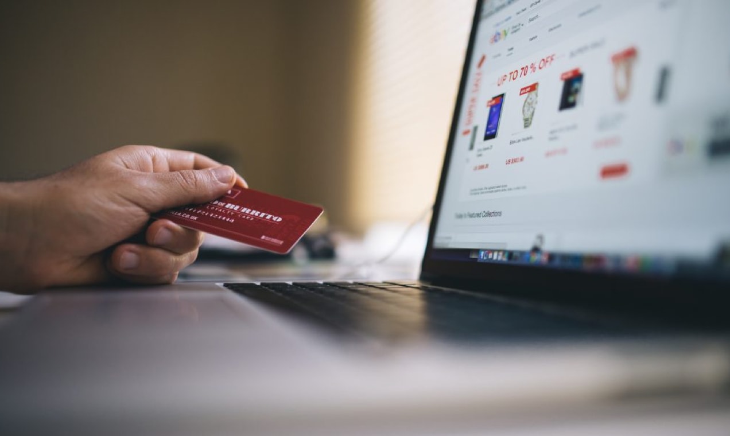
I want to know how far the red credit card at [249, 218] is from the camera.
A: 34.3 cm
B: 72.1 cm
A: 34.3 cm
